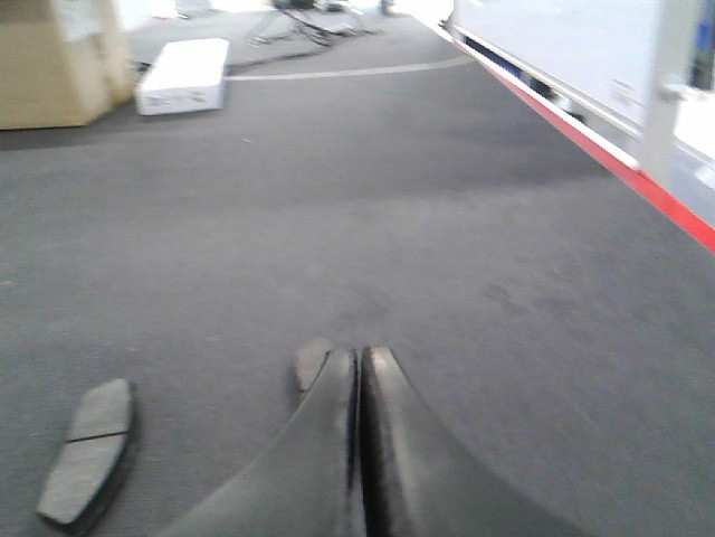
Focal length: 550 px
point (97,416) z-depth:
335mm
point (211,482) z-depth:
306mm
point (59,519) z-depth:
274mm
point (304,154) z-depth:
782mm
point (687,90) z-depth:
618mm
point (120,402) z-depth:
346mm
